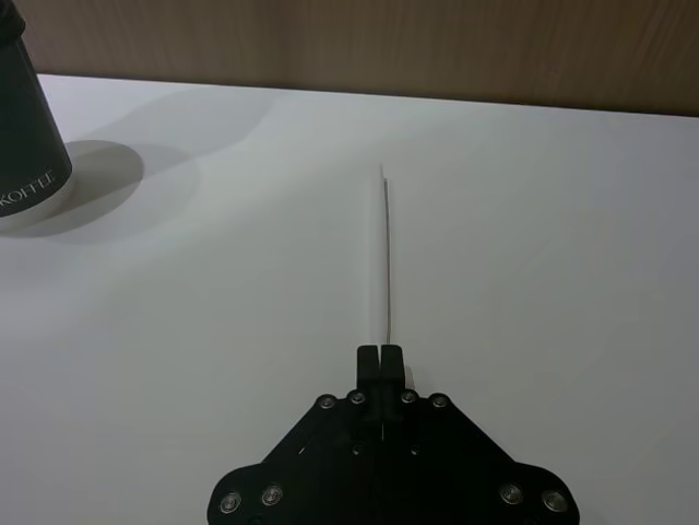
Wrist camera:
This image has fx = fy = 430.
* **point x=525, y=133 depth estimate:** 31.1 centimetres
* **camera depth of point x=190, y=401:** 17.0 centimetres
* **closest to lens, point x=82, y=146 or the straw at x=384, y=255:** The straw at x=384, y=255
